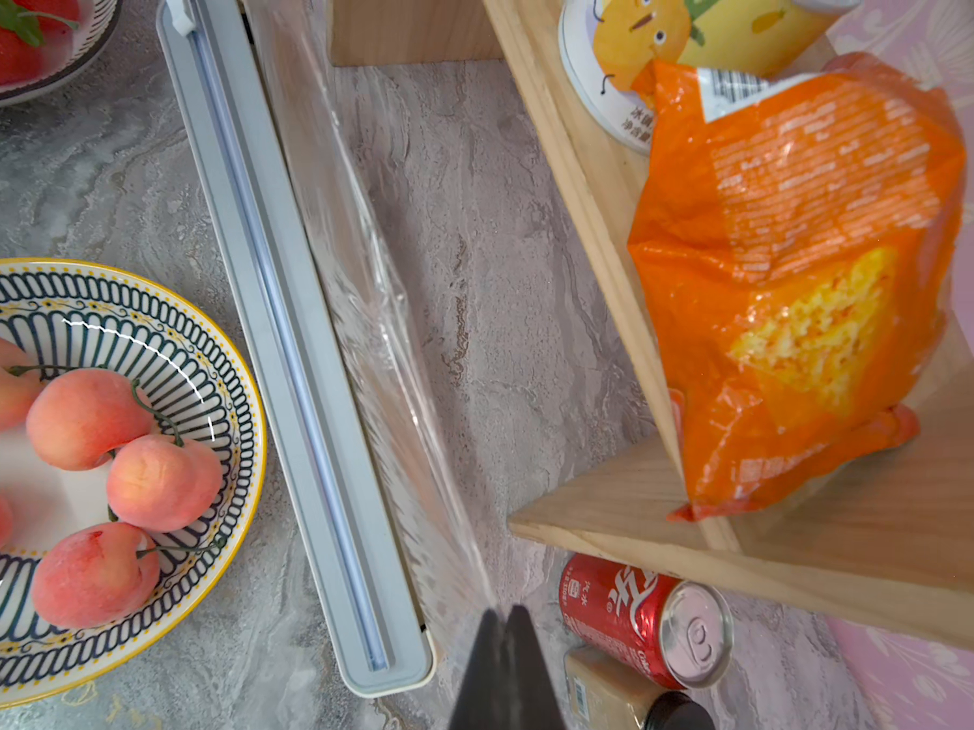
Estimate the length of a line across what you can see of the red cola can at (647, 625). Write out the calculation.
True size ≈ 11.3 cm
Edge pixels: (559, 601), (731, 649)
Size in the image = √((731 − 559)² + (649 − 601)²) = 179 px
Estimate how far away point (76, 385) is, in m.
0.22
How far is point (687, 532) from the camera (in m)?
0.18
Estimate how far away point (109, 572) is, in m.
0.21
